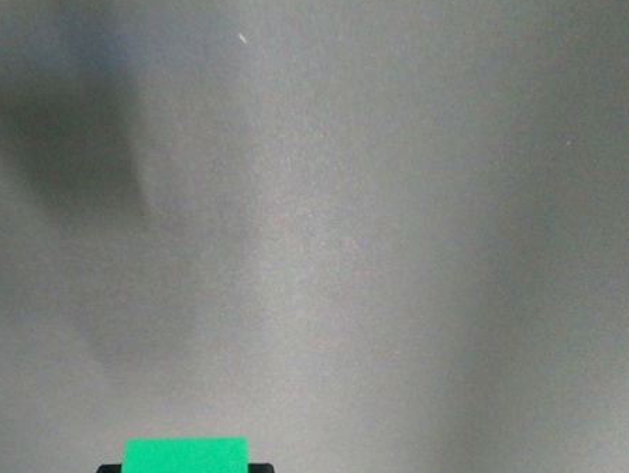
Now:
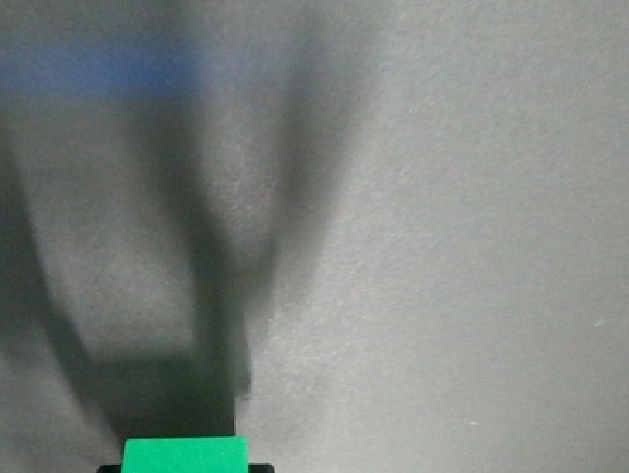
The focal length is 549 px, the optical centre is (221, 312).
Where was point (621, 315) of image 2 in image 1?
[394, 455]
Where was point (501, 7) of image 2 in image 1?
[289, 394]
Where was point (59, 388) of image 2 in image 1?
out of view
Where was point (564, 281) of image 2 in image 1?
[360, 450]
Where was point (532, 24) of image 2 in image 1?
[303, 395]
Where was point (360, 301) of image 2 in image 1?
hidden
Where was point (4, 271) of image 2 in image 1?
out of view
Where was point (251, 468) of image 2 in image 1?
on the gripper
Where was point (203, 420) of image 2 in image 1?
out of view
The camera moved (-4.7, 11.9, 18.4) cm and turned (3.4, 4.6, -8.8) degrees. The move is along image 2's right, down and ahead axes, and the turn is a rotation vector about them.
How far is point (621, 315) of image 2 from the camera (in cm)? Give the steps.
Match in image 1: (394, 455)
Lens distortion: small
Without the rotation = (394, 455) rotated by (-3.4, -4.6, 8.8) degrees = (323, 509)
Shift in x = 323 − 621 = -298 px
Pixels from centre = 323 − 221 = 102 px
Depth = (focal length × move right − pixels from centre × move ahead) / shift = (549 × (-4.7) − 102 × 18.4) / (-298) = (-2580.3 − 1876.8) / (-298) = -4457.1 / (-298) = 15.0 cm
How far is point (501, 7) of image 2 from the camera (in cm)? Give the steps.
Match in image 1: (289, 394)
Lens distortion: small
Without the rotation = (289, 394) rotated by (-3.4, -4.6, 8.8) degrees = (229, 433)
Shift in y = 433 − 7 = 426 px
Pixels from centre = 433 − 312 = 121 px
Depth = (focal length × move down − pixels from centre × move ahead) / shift = (549 × 11.9 − 121 × 18.4) / 426 = (6533.1 − 2226.4) / 426 = 4306.7 / 426 = 10.1 cm
